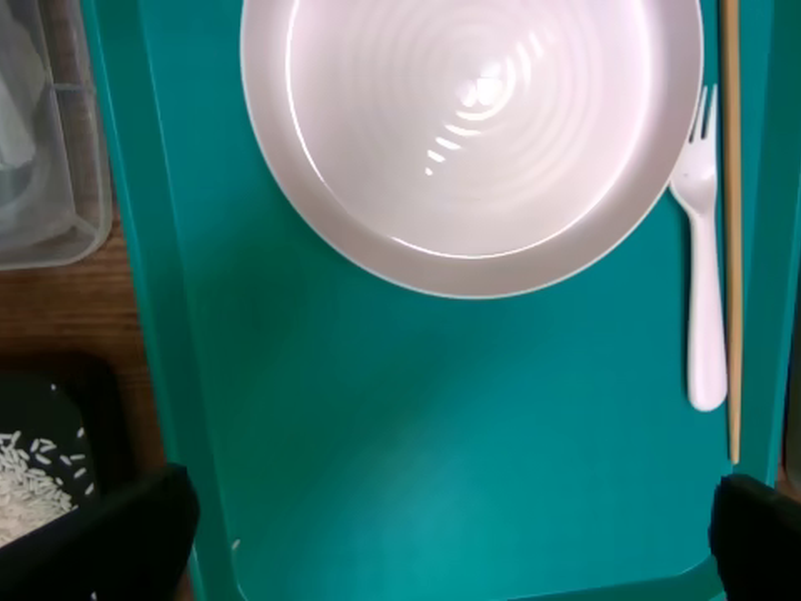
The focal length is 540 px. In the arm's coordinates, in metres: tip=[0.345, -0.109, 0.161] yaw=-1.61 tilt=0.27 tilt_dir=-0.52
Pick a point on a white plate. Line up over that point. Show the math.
White plate: pixel (474, 122)
Going straight down, the gripper lands at: (409, 297)
Gap right in the image ≈ 0.028 m
Gap up in the image ≈ 0.079 m
Image right, in the arm's axes = (cos(yaw), sin(yaw)) = (cos(-1.61), sin(-1.61)) = (-0.039, -0.999)
Image up, in the arm's axes = (-sin(yaw), cos(yaw)) = (0.999, -0.039)
Move = gap right · image right + gap up · image up = 0.028 · (-0.039, -0.999) + 0.079 · (0.999, -0.039) = (0.078, -0.031) m
New position = tip + move = (0.345, -0.109) + (0.078, -0.031) = (0.423, -0.140) m
Distance to move = √(0.078² + (-0.031)²) = 0.084 m
Lined up before moving (within 0.02 m)? 0.084 ≥ 0.02, so no
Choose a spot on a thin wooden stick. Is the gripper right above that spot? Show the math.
Thin wooden stick: pixel (738, 398)
Going straight down, the gripper lands at: (409, 297)
Gap right in the image ≈ 0.173 m
Gap up in the image ≈ -0.056 m
Image right, in the arm's axes = (cos(yaw), sin(yaw)) = (cos(-1.61), sin(-1.61)) = (-0.039, -0.999)
Image up, in the arm's axes = (-sin(yaw), cos(yaw)) = (0.999, -0.039)
Move = gap right · image right + gap up · image up = 0.173 · (-0.039, -0.999) + (-0.056) · (0.999, -0.039) = (-0.063, -0.171) m
New position = tip + move = (0.345, -0.109) + (-0.063, -0.171) = (0.282, -0.280) m
Distance to move = √((-0.063)² + (-0.171)²) = 0.182 m
Lined up (within 0.02 m)? 0.182 ≥ 0.02, so no
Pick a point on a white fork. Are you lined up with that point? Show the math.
White fork: pixel (693, 184)
Going straight down, the gripper lands at: (409, 297)
Gap right in the image ≈ 0.131 m
Gap up in the image ≈ 0.054 m
Image right, in the arm's axes = (cos(yaw), sin(yaw)) = (cos(-1.61), sin(-1.61)) = (-0.039, -0.999)
Image up, in the arm's axes = (-sin(yaw), cos(yaw)) = (0.999, -0.039)
Move = gap right · image right + gap up · image up = 0.131 · (-0.039, -0.999) + 0.054 · (0.999, -0.039) = (0.049, -0.133) m
New position = tip + move = (0.345, -0.109) + (0.049, -0.133) = (0.394, -0.242) m
Distance to move = √(0.049² + (-0.133)²) = 0.142 m
Lined up (within 0.02 m)? 0.142 ≥ 0.02, so no
